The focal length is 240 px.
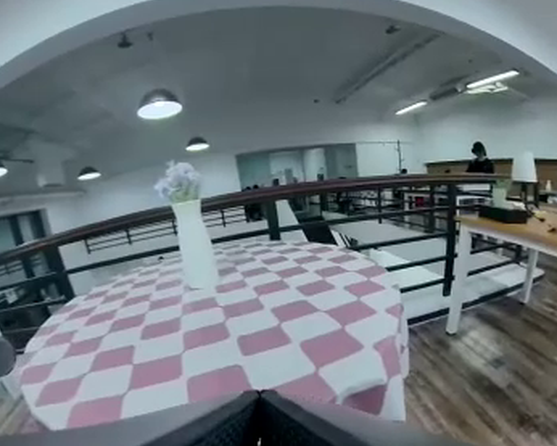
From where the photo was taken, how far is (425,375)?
1016mm

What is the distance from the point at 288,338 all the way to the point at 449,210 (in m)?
1.70

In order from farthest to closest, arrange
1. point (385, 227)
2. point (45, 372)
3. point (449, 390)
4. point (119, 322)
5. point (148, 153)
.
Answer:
point (148, 153), point (385, 227), point (449, 390), point (119, 322), point (45, 372)

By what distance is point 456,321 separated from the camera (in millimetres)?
1284

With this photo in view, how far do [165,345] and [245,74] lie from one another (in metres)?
4.84

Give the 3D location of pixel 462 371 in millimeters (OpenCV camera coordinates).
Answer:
(1013, 742, 987)

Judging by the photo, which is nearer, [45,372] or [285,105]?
[45,372]

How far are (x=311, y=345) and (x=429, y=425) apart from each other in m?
0.96

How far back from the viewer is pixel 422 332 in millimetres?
1375

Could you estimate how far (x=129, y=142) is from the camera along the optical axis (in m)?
4.83

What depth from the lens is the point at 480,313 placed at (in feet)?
4.81

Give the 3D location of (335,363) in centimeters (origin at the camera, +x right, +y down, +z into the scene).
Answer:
(8.2, 19.0, 29.7)

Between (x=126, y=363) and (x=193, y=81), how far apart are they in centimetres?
475.6

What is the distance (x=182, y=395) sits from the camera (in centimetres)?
25.2

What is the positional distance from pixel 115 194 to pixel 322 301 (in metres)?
5.93

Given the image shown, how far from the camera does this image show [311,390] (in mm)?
251

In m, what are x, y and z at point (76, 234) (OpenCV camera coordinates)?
(-1.101, 0.020, 1.099)

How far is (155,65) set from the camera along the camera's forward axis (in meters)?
3.19

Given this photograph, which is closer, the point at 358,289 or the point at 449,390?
the point at 358,289

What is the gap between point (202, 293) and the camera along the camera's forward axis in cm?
58.1

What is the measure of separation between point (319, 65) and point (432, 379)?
16.325ft

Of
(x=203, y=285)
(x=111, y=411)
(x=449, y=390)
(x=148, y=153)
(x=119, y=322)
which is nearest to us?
(x=111, y=411)

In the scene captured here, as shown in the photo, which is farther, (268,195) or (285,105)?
(285,105)
